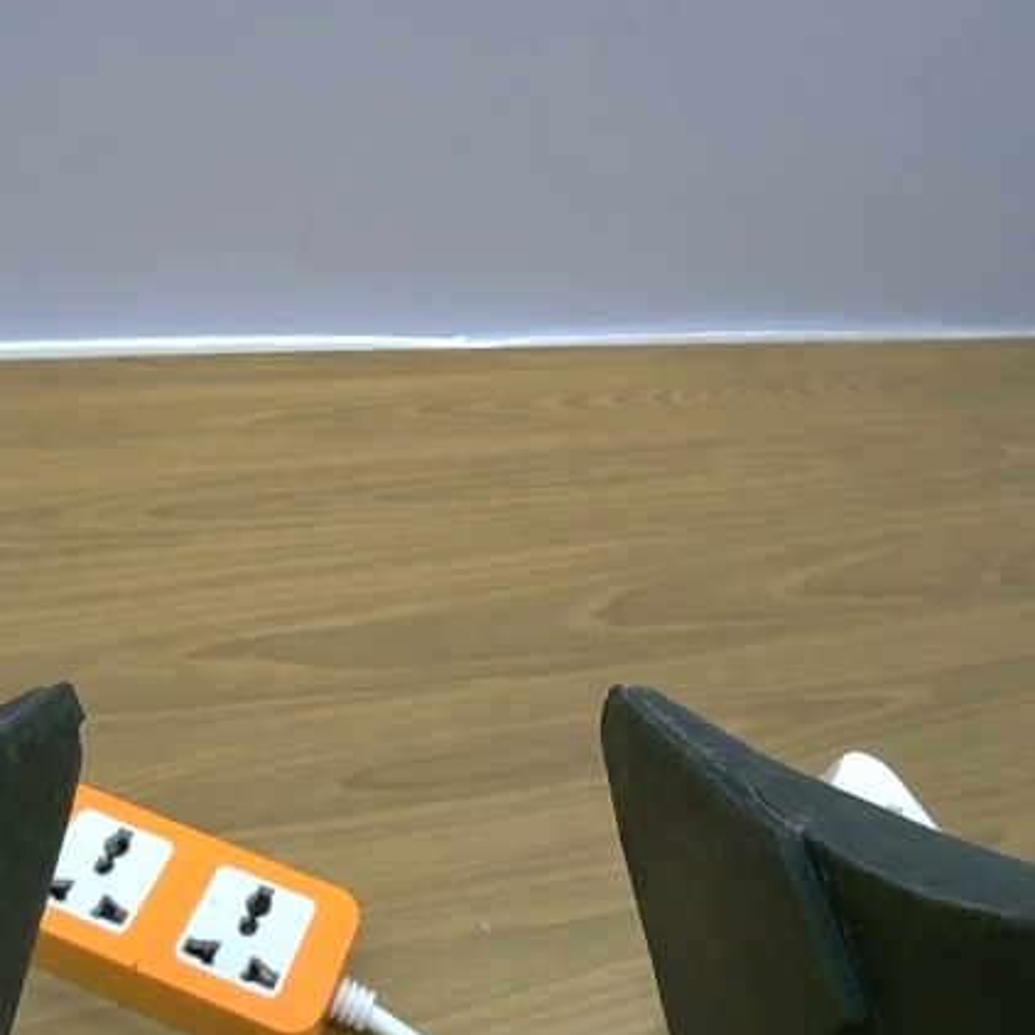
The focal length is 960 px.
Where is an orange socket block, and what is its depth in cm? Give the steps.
Position in the image: (153, 893)
Opposite edges: (157, 1018), (227, 843)
Size in pixels = √((227 − 157)² + (1018 − 843)²) = 188 px
Actual size ≈ 5.5 cm
Distance = focal length × actual size / size in pixels = 960 × 5.5 / 188 = 28.1 cm
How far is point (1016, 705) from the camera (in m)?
0.448
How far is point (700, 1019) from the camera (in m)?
0.110
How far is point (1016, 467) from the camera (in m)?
0.601
